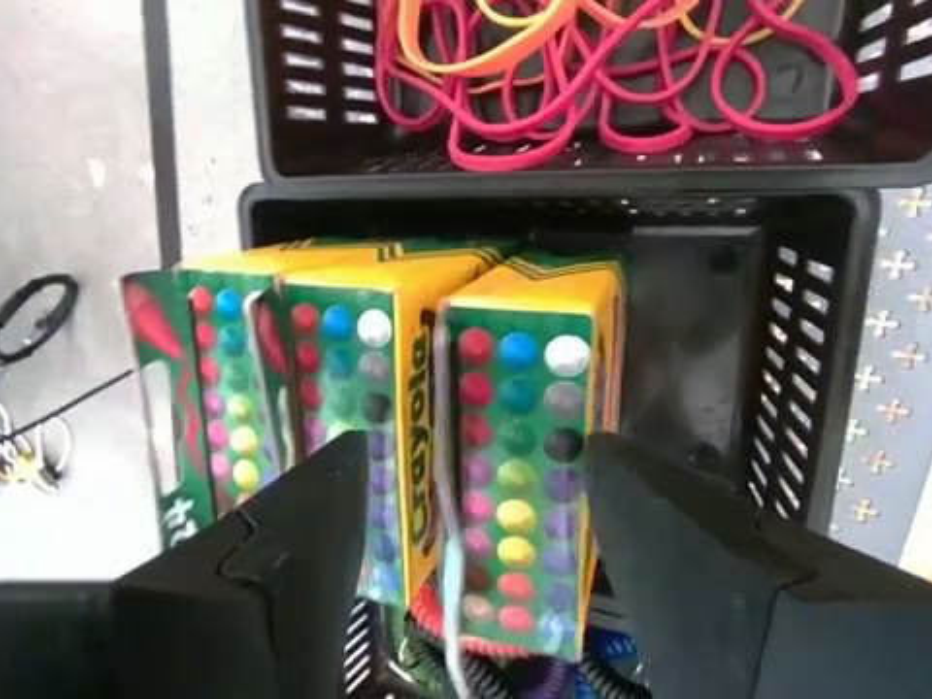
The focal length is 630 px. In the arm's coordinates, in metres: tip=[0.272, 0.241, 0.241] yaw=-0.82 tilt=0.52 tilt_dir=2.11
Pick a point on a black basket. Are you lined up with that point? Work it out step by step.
Black basket: pixel (917, 41)
Spot straight below the gripper: (501, 448)
Gap right in the picture ≈ 0.060 m
Gap up in the picture ≈ 0.075 m
Picture right, in the arm's axes = (cos(yaw), sin(yaw)) = (cos(-0.82), sin(-0.82)) = (0.682, -0.731)
Picture up, in the arm's axes = (-sin(yaw), cos(yaw)) = (0.731, 0.682)
Move = gap right * picture right + gap up * picture up = 0.060 * (0.682, -0.731) + 0.075 * (0.731, 0.682) = (0.096, 0.007) m
Target = tip + move = (0.272, 0.241) + (0.096, 0.007) = (0.368, 0.248) m
Length of the move = sqrt(0.096^2 + 0.007^2) = 0.096 m
Lined up (within 0.02 m)? 0.096 >= 0.02, so no
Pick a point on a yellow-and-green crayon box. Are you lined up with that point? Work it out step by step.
Yellow-and-green crayon box: pixel (532, 321)
Spot straight below the gripper: (501, 448)
Gap right in the picture ≈ 0.005 m
Gap up in the picture ≈ 0.024 m
Picture right, in the arm's axes = (cos(yaw), sin(yaw)) = (cos(-0.82), sin(-0.82)) = (0.682, -0.731)
Picture up, in the arm's axes = (-sin(yaw), cos(yaw)) = (0.731, 0.682)
Move = gap right * picture right + gap up * picture up = 0.005 * (0.682, -0.731) + 0.024 * (0.731, 0.682) = (0.021, 0.013) m
Target = tip + move = (0.272, 0.241) + (0.021, 0.013) = (0.293, 0.254) m
Length of the move = sqrt(0.021^2 + 0.013^2) = 0.025 m
Lined up (within 0.02 m)? 0.025 >= 0.02, so no
